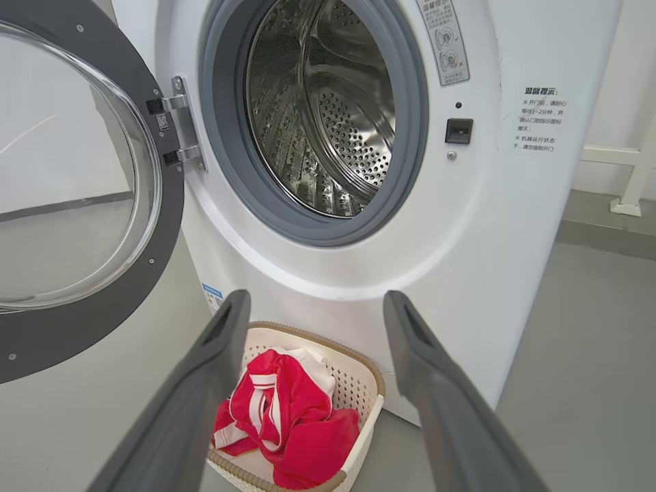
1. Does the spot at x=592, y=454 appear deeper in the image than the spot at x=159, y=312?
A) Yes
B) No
B)
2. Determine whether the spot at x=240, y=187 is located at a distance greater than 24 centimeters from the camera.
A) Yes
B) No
A)
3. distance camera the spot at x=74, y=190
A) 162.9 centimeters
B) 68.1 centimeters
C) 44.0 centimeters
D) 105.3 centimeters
C)
